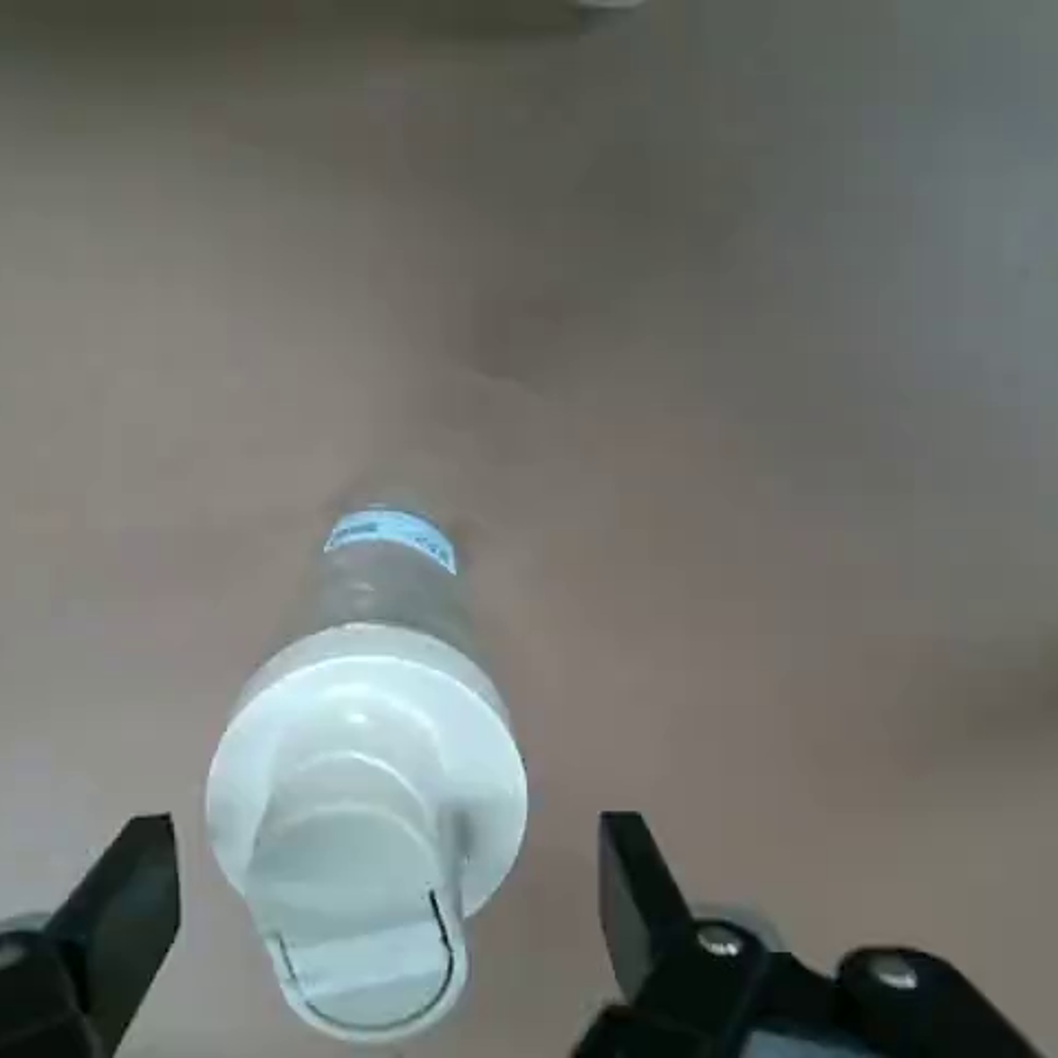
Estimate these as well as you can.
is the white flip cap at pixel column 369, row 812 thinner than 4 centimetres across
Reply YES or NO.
NO
